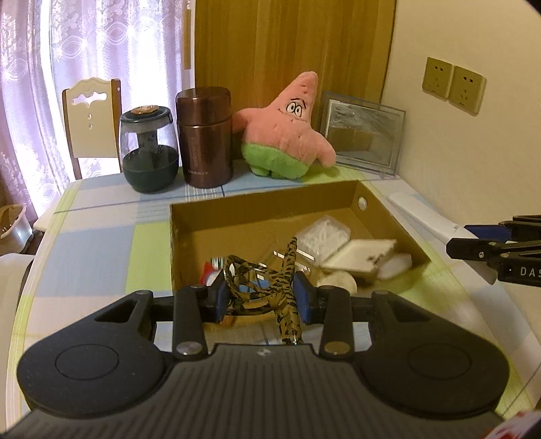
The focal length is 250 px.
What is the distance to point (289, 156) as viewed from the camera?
19.32 inches

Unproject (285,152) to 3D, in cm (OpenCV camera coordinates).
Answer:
(4.2, -12.3, 48.4)

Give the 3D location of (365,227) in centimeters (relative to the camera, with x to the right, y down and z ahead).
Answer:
(18.7, 2.2, 44.1)

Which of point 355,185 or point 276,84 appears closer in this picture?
point 355,185

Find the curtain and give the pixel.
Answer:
[50, 84]

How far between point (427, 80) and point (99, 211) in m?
0.772

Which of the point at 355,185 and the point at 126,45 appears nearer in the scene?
the point at 355,185

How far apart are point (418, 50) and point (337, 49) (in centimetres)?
21.1

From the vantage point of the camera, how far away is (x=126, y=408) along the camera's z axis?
0.114 ft

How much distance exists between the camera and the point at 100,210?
0.428m

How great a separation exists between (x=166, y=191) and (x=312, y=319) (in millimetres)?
460

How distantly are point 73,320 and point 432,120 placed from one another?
77.9 centimetres

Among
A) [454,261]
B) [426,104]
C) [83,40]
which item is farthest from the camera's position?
[83,40]

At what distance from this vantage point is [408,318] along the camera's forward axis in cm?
7.3

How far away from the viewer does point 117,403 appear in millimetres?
35

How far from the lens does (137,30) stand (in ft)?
2.973

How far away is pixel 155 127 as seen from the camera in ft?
1.374

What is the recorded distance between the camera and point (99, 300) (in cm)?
28.4
